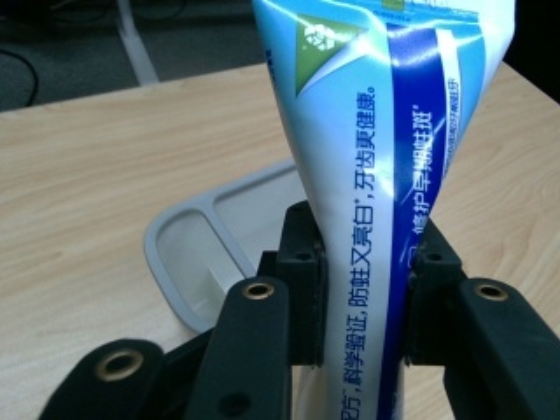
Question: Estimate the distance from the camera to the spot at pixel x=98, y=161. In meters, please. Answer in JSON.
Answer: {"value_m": 0.359}

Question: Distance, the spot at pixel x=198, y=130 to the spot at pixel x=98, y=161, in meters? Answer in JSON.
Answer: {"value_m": 0.097}

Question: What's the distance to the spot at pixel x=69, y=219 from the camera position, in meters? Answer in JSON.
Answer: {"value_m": 0.322}

